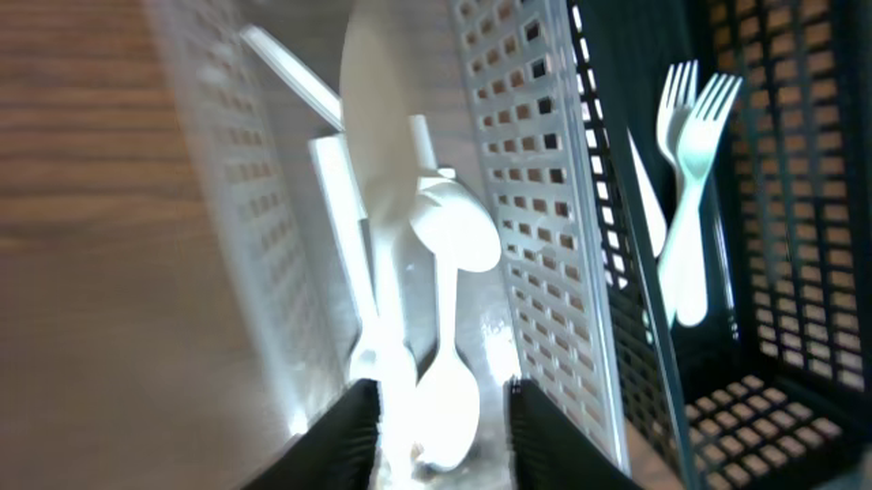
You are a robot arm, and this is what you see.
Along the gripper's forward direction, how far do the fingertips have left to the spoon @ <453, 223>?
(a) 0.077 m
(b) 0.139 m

(b) 0.139 m

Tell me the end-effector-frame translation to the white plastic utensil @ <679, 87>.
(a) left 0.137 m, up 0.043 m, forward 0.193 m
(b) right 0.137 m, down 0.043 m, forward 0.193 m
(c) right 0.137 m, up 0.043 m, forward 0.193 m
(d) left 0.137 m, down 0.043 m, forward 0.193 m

(c) right 0.137 m, up 0.043 m, forward 0.193 m

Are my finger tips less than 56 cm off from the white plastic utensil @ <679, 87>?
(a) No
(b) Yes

(b) Yes

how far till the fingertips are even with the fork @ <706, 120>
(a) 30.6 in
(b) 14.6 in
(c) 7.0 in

(c) 7.0 in

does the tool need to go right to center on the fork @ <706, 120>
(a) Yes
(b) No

(a) Yes

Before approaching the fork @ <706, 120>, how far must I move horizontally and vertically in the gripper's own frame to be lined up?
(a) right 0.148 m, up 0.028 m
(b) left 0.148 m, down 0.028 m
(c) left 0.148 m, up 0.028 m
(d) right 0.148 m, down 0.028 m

(a) right 0.148 m, up 0.028 m

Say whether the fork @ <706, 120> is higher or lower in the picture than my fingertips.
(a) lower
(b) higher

(b) higher

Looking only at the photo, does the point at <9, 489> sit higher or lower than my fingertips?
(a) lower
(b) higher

(a) lower

